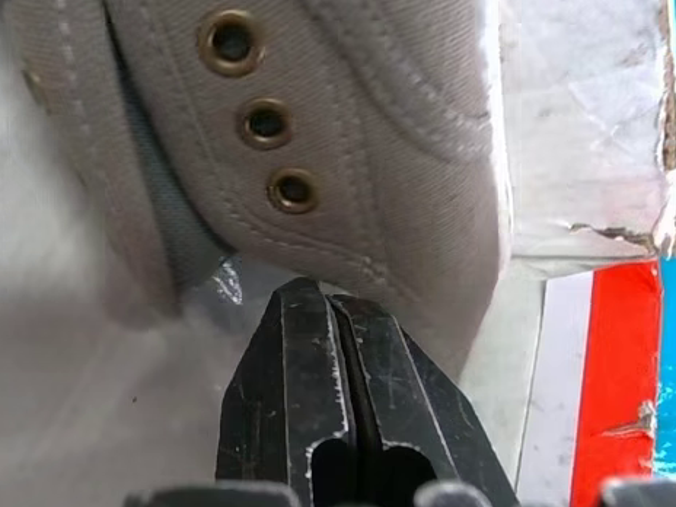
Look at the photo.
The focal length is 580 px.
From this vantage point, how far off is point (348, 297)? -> 90 mm
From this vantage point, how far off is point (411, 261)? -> 92 mm
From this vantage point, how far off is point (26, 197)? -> 88 mm
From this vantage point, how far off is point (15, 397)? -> 84 mm
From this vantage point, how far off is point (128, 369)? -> 101 mm
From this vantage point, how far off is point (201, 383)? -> 114 mm
